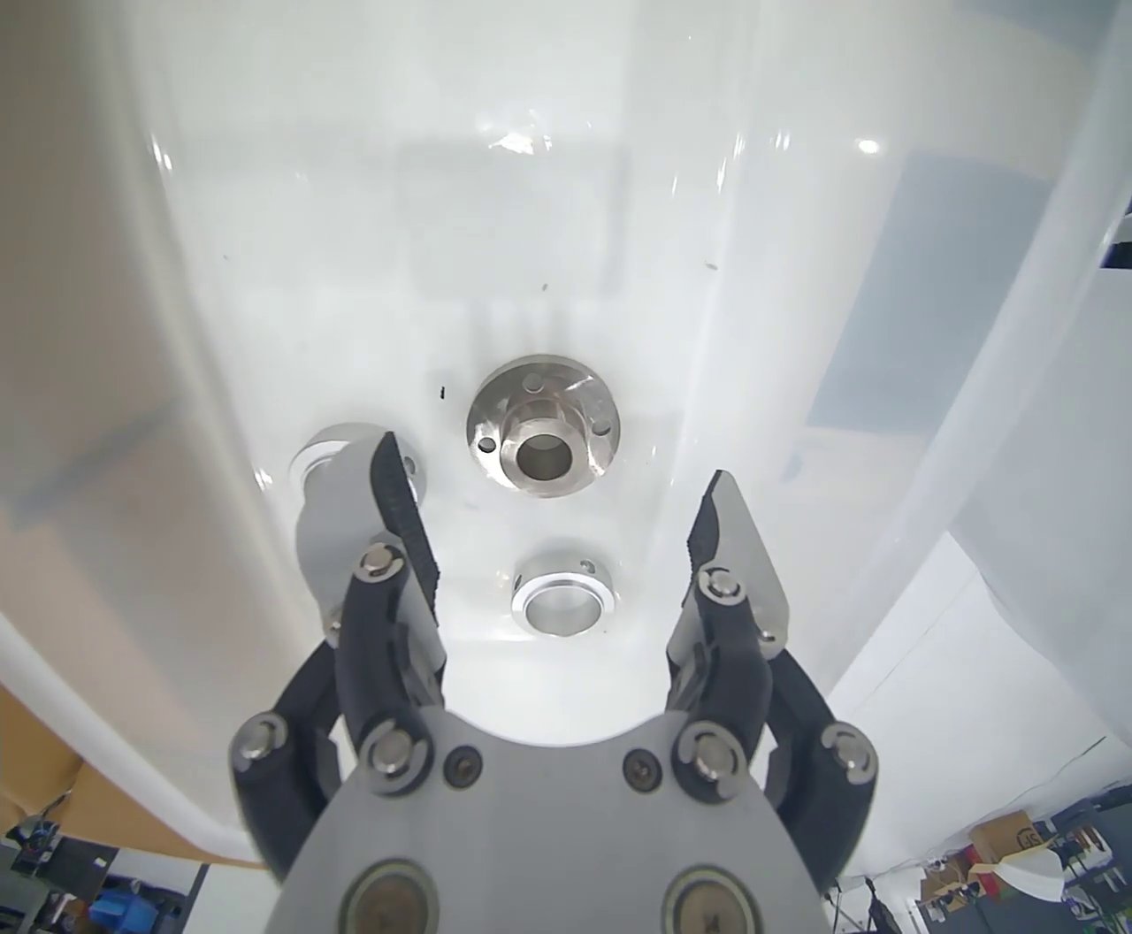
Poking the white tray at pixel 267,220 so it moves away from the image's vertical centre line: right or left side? Right
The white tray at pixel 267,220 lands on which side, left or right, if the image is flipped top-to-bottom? Left
